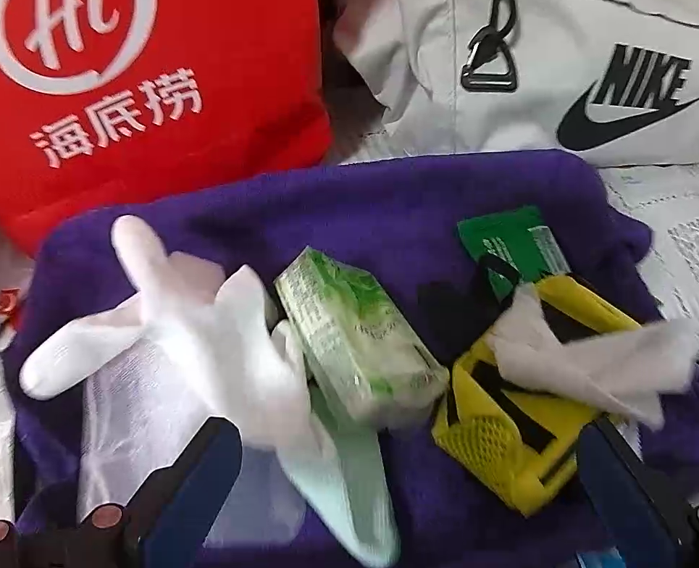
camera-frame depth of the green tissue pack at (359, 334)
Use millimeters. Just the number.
176
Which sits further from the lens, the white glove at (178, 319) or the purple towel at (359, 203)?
purple towel
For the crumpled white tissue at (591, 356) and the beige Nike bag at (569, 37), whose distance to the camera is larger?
beige Nike bag
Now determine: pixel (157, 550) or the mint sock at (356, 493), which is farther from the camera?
mint sock at (356, 493)
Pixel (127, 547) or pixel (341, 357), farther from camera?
pixel (341, 357)
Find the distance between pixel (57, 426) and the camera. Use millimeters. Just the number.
185
